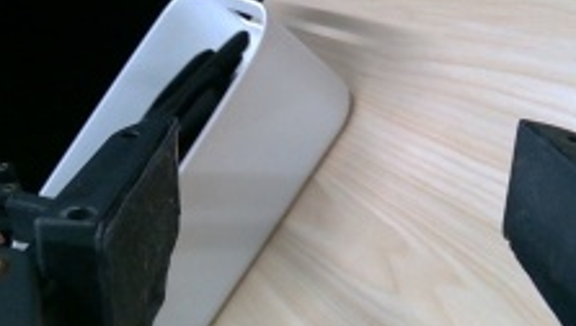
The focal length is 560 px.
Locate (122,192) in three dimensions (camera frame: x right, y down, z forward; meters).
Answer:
(-0.022, 0.004, 0.075)

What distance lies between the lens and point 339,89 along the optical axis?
38.1cm

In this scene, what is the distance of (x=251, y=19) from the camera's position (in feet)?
1.492

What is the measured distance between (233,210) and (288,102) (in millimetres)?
77

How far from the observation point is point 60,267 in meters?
0.068

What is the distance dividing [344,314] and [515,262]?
0.329 feet

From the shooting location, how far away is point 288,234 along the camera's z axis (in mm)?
384

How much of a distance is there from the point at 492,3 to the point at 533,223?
28.4 cm

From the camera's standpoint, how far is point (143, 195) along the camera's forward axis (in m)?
0.082

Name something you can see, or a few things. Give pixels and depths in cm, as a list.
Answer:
- bin (241, 153): 34.5 cm

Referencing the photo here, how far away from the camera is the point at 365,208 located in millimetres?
343

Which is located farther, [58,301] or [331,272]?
[331,272]

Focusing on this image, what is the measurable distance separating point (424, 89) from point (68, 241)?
31.1cm

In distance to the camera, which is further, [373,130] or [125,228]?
[373,130]

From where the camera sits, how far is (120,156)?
0.280 ft

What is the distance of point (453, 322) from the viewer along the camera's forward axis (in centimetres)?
26.9

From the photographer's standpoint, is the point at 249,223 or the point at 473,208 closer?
the point at 473,208

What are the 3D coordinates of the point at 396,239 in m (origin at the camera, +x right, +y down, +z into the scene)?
(0.060, 0.042, 0.316)
